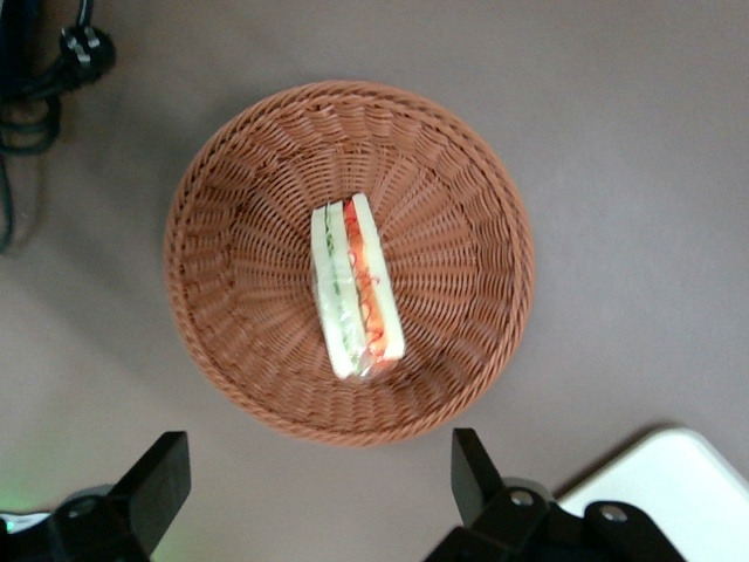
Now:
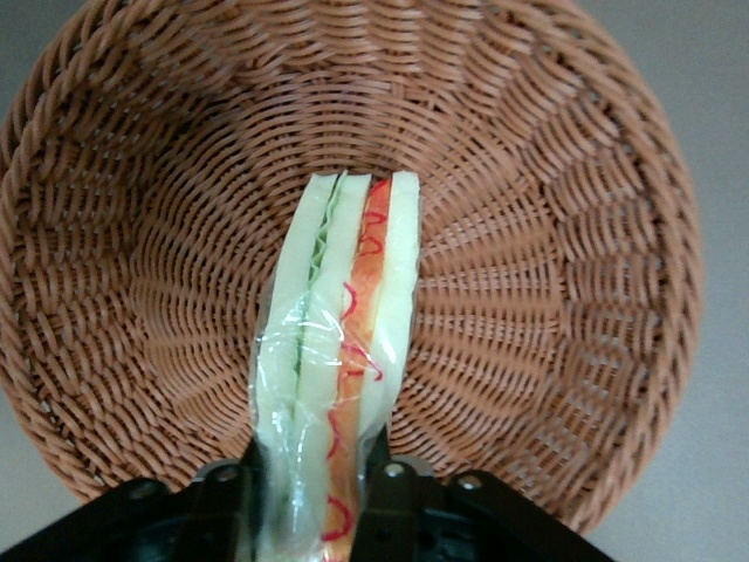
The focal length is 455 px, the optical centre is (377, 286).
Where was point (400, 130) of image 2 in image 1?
[348, 169]
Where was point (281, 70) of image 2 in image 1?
[278, 161]
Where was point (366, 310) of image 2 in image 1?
[355, 262]
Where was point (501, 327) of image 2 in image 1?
[440, 253]
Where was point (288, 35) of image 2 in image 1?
[277, 145]
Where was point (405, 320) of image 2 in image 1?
[374, 261]
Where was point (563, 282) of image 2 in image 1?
[464, 217]
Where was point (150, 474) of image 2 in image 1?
[282, 395]
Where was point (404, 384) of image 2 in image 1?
[400, 303]
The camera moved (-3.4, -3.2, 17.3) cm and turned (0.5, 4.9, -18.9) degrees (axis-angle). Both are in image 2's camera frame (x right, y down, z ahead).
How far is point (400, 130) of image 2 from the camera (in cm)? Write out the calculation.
Same point in image 1: (348, 169)
Lens distortion: small
With the camera's turn undone = (348, 169) rotated by (-0.5, -4.9, 18.9) degrees = (349, 163)
Shift in x = 349 - 400 = -51 px
Pixels from centre = 349 - 377 = -28 px
Depth = (focal length * move right - pixels from centre * move ahead) / shift = (455 * (-3.4) - (-28) * 17.3) / (-51) = (-1547 - (-484.4)) / (-51) = -1062.6 / (-51) = 20.8 cm
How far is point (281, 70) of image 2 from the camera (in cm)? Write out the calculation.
Same point in image 1: (278, 161)
Lens distortion: small
With the camera's turn undone = (278, 161) rotated by (-0.5, -4.9, 18.9) degrees = (284, 131)
Shift in y = 131 - 70 = 61 px
Pixels from centre = 131 - 286 = -155 px
Depth = (focal length * move down - pixels from centre * move ahead) / shift = (455 * (-3.2) - (-155) * 17.3) / 61 = (-1456 - (-2681.5)) / 61 = 1225.5 / 61 = 20.1 cm
